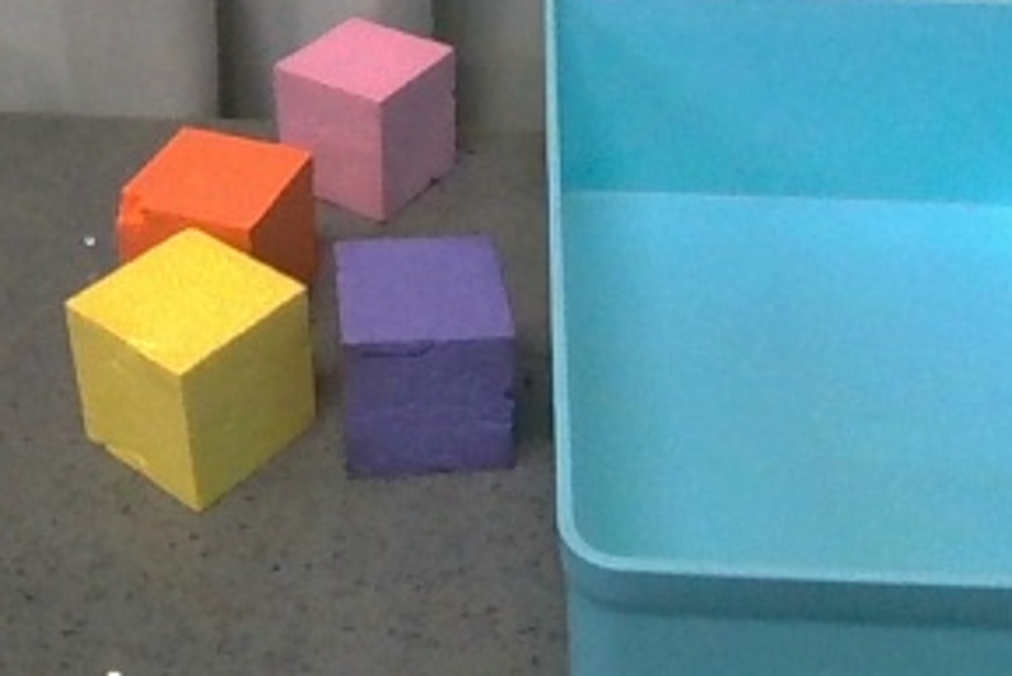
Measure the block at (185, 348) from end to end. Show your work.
Real size ≈ 8.5 cm
Opposite edges: (121, 267), (272, 456)
Size in pixels = √((272 − 121)² + (456 − 267)²) = 242 px
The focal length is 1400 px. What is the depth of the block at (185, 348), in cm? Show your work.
Depth = focal length × real size / size in pixels = 1400 × 8.5 / 242 = 49.2 cm
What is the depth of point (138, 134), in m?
0.702
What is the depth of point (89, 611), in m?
0.438
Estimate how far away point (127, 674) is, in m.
0.418
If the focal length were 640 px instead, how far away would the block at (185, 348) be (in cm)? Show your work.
Depth = focal length × real size / size in pixels = 640 × 8.5 / 242 = 22.5 cm
